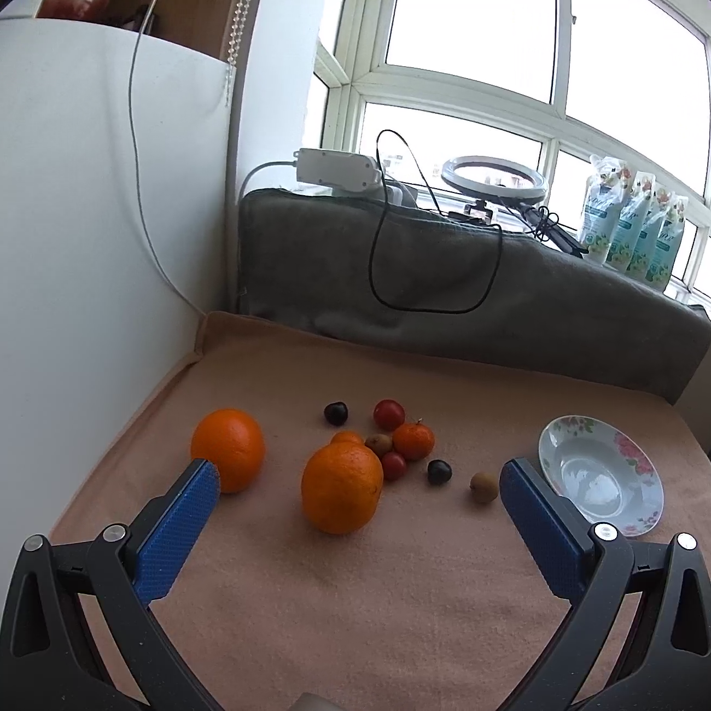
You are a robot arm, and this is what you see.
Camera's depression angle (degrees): 32
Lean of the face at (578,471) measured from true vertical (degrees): 85
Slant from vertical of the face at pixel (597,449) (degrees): 63
